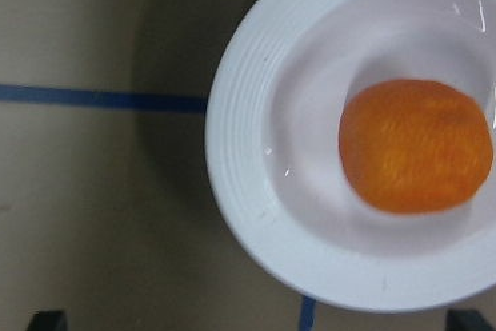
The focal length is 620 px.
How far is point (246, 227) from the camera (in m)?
0.346
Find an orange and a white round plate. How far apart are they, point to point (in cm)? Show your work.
Orange: at (414, 136), depth ≈ 30.2 cm
White round plate: at (455, 3), depth ≈ 32.0 cm
Difference across the image ≈ 7.3 cm
Depth difference = 32.0 − 30.2 = 1.8 cm
Total distance = √(difference across the image² + depth difference²) = √(7.3² + 1.8²) = 7.5 cm
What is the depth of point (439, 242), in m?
0.359
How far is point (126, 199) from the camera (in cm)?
36.6
